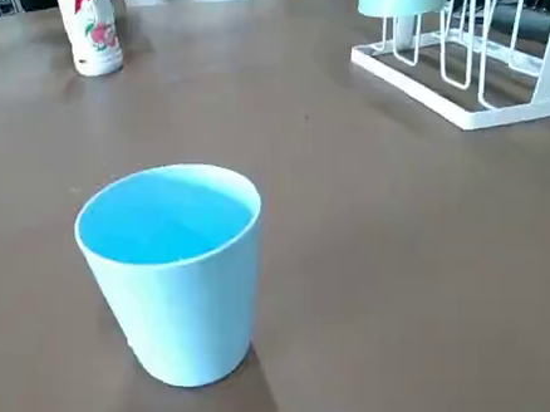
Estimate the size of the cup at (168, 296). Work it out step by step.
True size: about 10.1 cm
Edges: (168, 166), (168, 383)
Size in pixels = 383 - 166 = 217 px
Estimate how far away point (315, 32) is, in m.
0.693
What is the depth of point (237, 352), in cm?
22.6
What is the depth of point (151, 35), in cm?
80.1
